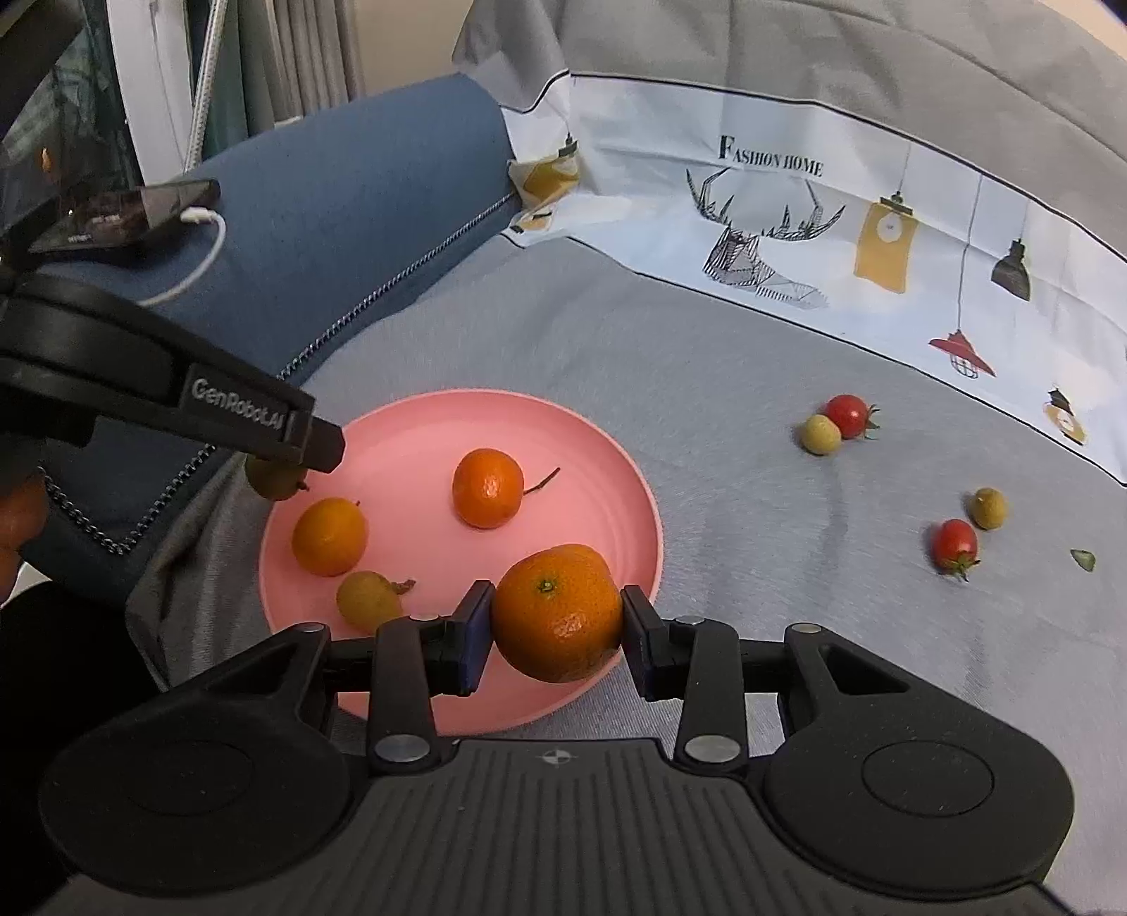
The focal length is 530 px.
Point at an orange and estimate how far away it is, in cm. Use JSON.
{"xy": [557, 605], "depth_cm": 12.2}
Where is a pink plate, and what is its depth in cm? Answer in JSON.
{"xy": [405, 449], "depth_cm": 29.9}
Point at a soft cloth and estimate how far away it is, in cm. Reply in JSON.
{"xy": [776, 535], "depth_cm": 27.8}
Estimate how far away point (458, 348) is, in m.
0.362
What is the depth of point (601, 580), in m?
0.130
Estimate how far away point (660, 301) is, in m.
0.427
